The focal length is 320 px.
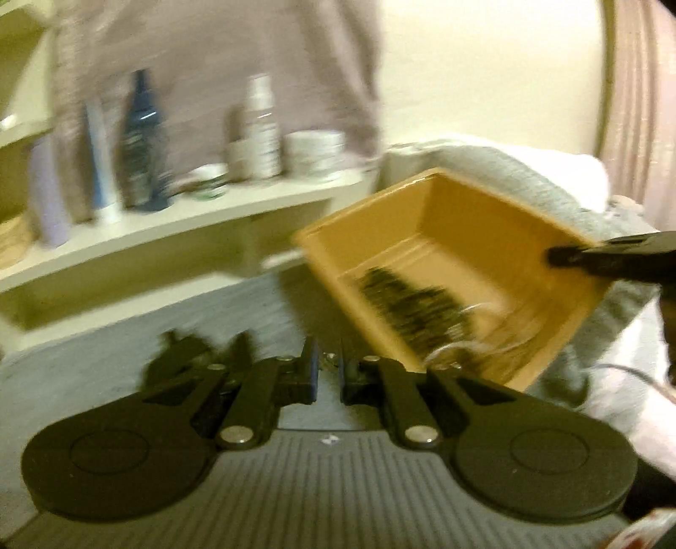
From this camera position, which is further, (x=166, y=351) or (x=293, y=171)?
(x=293, y=171)

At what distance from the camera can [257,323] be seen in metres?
0.29

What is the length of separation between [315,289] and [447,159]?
0.878 ft

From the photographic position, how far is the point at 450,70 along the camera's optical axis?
1.723 ft

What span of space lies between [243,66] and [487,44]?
0.61 metres

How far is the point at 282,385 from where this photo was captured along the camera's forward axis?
0.297 feet

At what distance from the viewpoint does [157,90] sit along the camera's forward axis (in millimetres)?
262

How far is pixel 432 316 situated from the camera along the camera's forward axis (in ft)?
0.87

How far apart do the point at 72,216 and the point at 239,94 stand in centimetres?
23.8

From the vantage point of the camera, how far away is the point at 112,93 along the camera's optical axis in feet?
0.77

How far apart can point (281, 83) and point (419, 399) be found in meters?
0.38

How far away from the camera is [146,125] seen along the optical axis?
24.8 centimetres

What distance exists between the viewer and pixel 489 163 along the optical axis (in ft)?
1.22

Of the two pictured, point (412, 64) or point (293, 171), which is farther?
point (412, 64)

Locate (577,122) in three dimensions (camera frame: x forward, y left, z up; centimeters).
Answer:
(105.1, -119.7, 70.3)

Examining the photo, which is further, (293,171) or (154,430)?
(293,171)

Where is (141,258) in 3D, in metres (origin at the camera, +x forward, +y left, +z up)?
(0.348, 0.238, 0.012)

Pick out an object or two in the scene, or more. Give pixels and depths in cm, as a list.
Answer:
- orange tray (465, 203): 33.9 cm
- grey mat (85, 372): 21.6 cm
